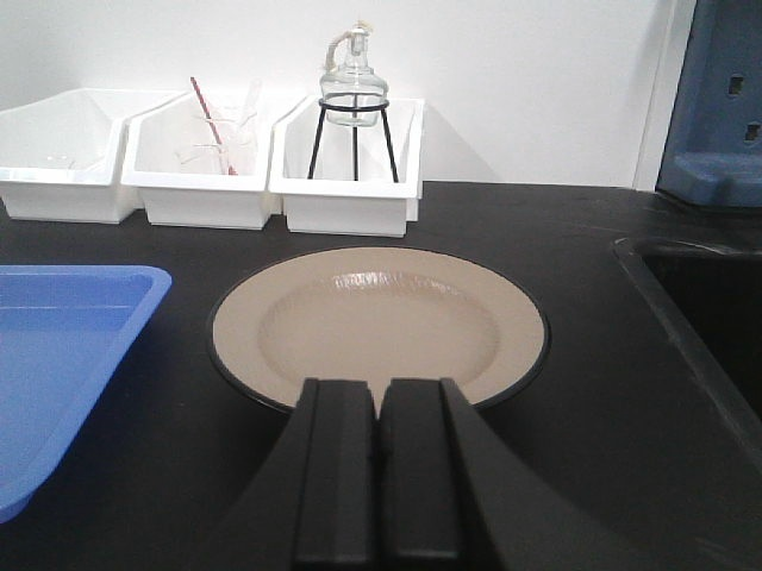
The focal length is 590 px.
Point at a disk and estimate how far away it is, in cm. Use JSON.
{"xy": [379, 327], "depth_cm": 42.7}
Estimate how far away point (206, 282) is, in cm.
54.4
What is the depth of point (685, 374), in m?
0.42
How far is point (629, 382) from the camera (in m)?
0.41
